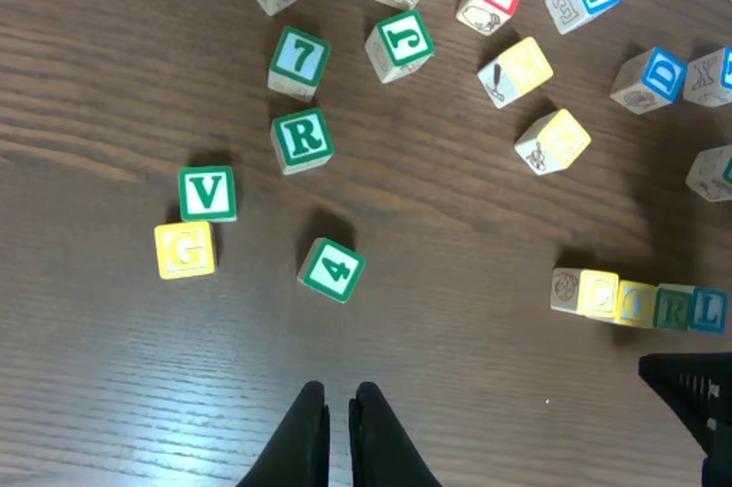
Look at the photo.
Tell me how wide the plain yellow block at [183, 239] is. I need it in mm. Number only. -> 30
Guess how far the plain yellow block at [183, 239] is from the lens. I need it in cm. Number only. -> 26.4
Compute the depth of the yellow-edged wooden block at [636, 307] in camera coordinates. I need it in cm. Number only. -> 31.8
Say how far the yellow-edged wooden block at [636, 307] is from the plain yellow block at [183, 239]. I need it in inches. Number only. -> 11.8
